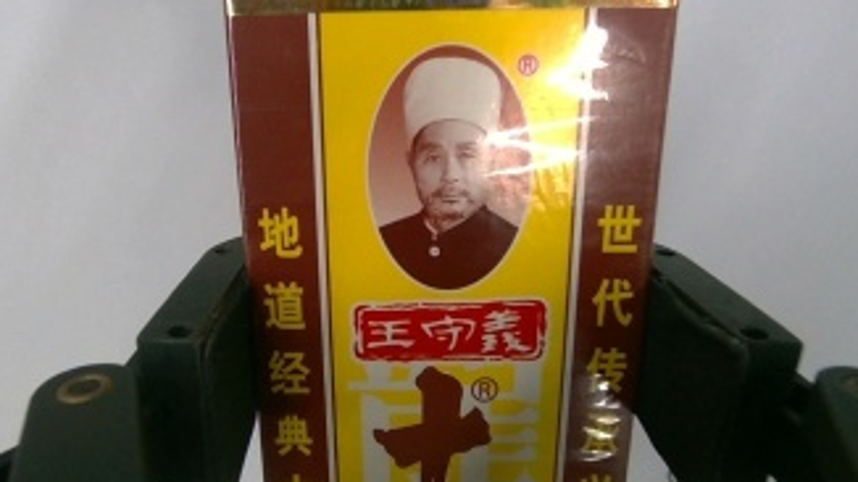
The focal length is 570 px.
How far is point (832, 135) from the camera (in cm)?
15.8
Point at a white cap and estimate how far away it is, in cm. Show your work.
Location: (451, 90)
Opposite edges: (406, 101), (498, 94)
Span in the image = √((498 − 406)² + (101 − 94)²) = 92 px
Physical span ≈ 1.2 cm
Distance = focal length × physical span ÷ span in the image = 570 × 1.2 ÷ 92 = 7.4 cm
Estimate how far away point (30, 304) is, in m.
0.23
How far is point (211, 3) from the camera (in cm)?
21.3
